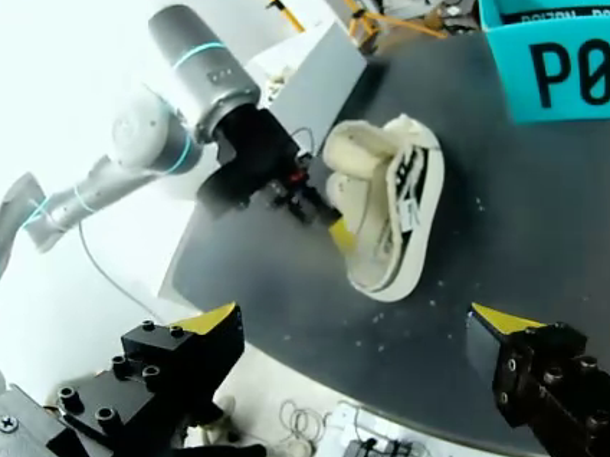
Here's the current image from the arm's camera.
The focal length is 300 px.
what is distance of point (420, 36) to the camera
It's 1.739 m away.
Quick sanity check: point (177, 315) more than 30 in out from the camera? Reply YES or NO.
YES
